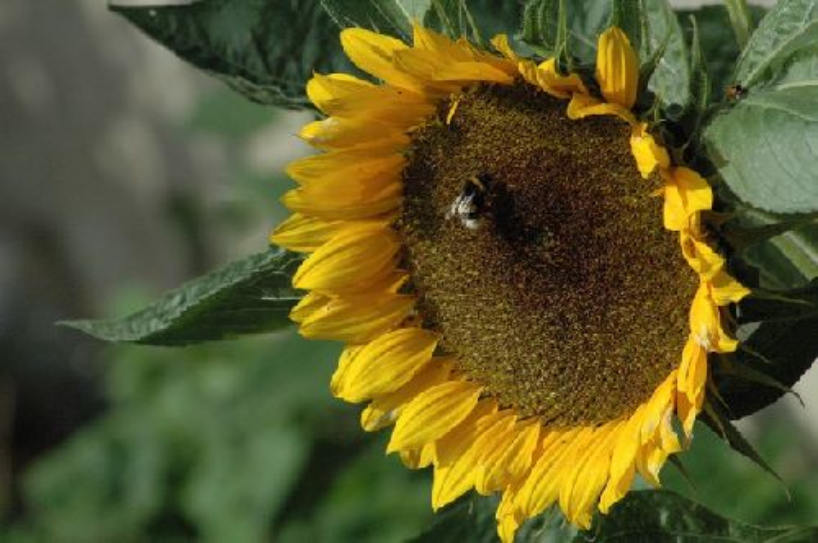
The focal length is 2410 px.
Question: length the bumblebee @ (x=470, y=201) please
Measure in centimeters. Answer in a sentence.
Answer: Taking its longest dimension, the bumblebee @ (x=470, y=201) measures about 1.7 centimetres.

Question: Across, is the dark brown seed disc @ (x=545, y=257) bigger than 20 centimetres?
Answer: No

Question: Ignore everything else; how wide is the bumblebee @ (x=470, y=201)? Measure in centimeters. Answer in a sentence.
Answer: In reality, the bumblebee @ (x=470, y=201) is 0.9 centimetres wide.

